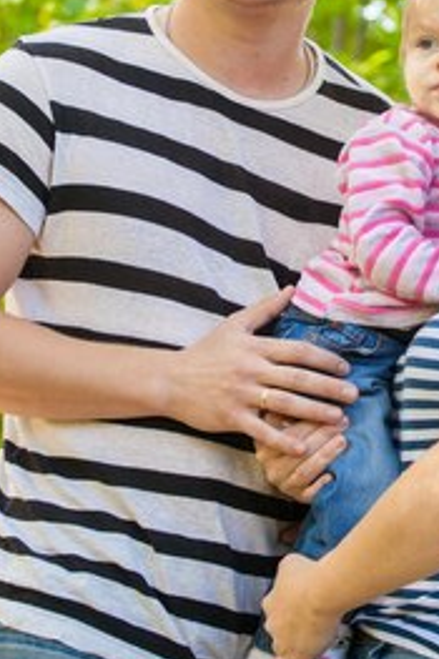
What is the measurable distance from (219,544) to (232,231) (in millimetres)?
356

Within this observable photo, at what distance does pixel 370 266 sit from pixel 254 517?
314 millimetres

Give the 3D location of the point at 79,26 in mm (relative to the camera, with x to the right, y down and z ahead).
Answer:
(-163, -352, 2509)

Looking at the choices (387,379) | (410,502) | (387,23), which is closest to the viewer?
(410,502)

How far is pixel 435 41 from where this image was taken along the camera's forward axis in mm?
2428

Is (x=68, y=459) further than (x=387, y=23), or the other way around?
(x=387, y=23)

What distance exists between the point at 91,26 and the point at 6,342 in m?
0.42

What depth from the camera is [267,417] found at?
2.29 meters

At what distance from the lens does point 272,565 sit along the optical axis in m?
2.39

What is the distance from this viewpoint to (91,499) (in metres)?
2.35

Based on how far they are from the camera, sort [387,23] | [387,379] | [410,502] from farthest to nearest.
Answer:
[387,23] > [387,379] > [410,502]

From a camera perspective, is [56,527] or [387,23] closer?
[56,527]

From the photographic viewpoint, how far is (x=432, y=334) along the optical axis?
2094 mm

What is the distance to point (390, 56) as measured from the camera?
187 inches

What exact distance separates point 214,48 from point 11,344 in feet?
1.50

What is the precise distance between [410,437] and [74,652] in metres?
0.44

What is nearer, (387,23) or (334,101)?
(334,101)

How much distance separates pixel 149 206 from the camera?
2404 millimetres

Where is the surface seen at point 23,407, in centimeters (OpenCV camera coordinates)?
(-21, 8, 235)

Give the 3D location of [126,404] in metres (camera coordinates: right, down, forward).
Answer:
(-0.10, 0.08, 2.31)

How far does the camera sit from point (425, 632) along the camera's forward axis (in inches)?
80.9

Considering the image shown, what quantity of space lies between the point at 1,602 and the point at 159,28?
0.69 metres

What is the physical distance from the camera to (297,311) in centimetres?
239
